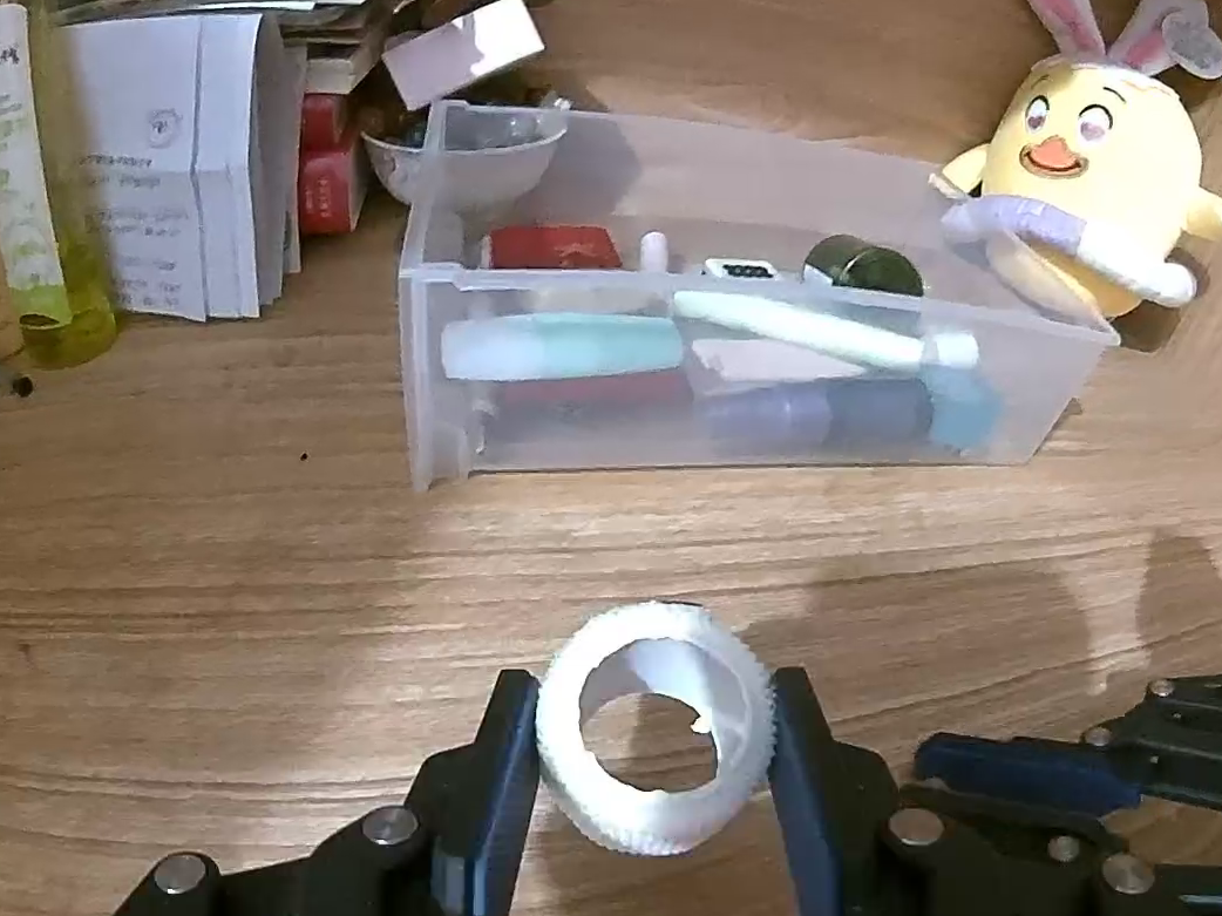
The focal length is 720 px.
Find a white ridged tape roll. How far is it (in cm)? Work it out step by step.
Location: (652, 648)
Opposite edges: (568, 816), (737, 638)
Size in pixels = sqrt((737 - 568)^2 + (816 - 638)^2) = 245 px
Real size ≈ 3.9 cm
Depth = focal length * real size / size in pixels = 720 * 3.9 / 245 = 11.5 cm
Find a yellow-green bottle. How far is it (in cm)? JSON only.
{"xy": [59, 282], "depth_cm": 20.1}
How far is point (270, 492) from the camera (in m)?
0.206
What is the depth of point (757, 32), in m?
0.362
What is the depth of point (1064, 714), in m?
0.197
